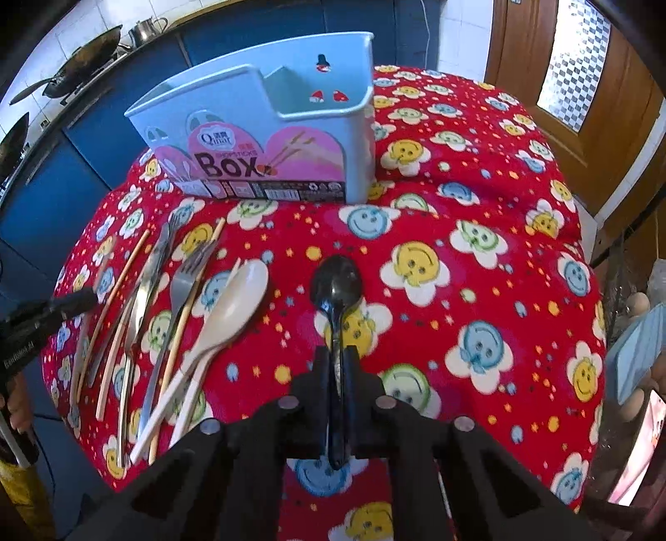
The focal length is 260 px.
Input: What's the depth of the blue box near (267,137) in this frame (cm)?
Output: Roughly 12.9cm.
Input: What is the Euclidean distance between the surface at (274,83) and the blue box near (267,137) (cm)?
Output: Somewhere around 4.7cm.
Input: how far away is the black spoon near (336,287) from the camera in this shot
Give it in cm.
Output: It's about 13.4cm away.
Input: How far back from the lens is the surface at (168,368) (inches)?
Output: It's roughly 5.3in from the lens.
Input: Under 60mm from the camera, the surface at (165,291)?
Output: no
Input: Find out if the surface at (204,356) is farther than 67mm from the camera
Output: yes
